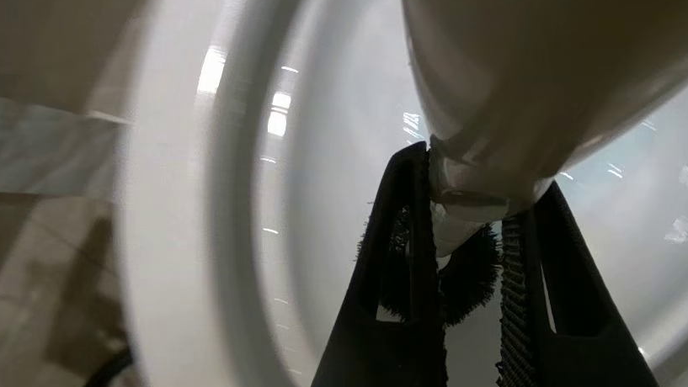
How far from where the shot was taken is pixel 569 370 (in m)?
0.076

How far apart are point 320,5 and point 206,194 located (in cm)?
13.1

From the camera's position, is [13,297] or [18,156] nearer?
[18,156]

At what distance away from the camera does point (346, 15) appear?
1.073 feet

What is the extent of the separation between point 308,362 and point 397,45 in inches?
7.94

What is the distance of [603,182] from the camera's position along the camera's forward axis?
0.343 meters

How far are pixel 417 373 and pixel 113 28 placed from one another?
0.726m

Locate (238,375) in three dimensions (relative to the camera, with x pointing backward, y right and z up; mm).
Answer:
(-258, -48, -84)

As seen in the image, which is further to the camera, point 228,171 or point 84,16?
point 84,16

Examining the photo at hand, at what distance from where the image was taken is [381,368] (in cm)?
7.9

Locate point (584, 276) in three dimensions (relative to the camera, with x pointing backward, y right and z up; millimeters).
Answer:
(-88, 41, -14)

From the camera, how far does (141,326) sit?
0.264 metres

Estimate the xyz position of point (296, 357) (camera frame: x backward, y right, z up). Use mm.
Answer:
(-315, -26, -93)

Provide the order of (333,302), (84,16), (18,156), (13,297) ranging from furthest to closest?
(13,297) → (84,16) → (18,156) → (333,302)

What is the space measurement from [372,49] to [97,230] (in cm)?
54.4

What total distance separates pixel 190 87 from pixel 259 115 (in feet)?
0.174

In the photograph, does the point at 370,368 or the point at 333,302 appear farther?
the point at 333,302

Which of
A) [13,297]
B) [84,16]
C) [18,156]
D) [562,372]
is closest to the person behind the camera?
[562,372]

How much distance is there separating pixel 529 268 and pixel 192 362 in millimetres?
205

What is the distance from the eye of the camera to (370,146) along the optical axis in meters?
0.361

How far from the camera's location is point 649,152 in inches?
12.62

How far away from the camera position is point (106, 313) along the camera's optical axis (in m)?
0.744

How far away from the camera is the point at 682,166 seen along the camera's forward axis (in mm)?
298
